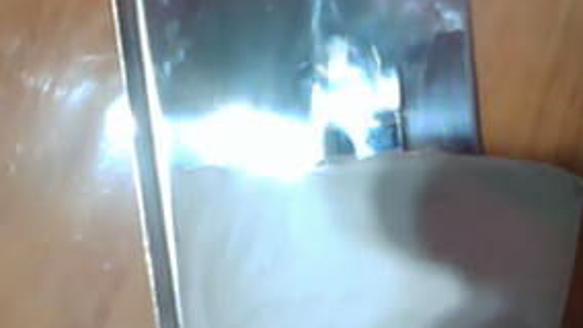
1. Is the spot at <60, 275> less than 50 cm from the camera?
yes
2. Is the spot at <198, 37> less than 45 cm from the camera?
yes
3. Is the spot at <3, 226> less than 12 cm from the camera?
no
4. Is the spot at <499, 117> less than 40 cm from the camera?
yes
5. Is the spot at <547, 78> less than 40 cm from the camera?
yes
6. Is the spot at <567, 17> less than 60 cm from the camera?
yes
